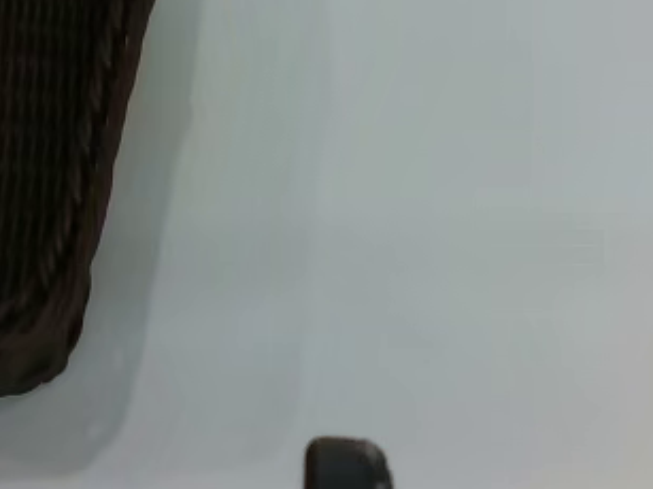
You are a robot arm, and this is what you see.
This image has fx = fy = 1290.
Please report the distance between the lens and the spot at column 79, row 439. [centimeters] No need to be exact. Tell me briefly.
The camera is separated from the spot at column 79, row 439 by 49 cm.

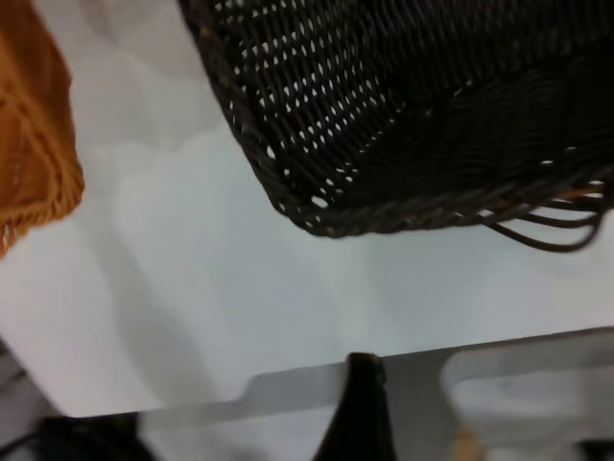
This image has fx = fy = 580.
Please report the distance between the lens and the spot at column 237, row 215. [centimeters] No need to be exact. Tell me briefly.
The camera is separated from the spot at column 237, row 215 by 47 cm.

